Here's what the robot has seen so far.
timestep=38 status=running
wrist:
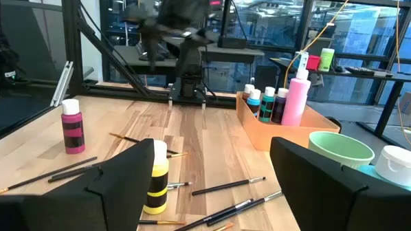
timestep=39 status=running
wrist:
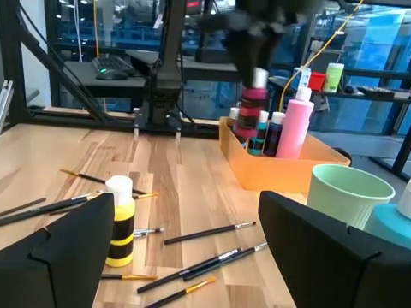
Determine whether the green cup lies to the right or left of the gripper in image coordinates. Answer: Right.
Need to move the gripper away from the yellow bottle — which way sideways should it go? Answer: Right.
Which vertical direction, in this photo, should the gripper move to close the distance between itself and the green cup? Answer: Down.
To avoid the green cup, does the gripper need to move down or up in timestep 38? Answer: Up.
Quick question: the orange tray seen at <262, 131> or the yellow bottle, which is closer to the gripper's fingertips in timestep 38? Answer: The yellow bottle.
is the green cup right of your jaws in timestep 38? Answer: Yes.
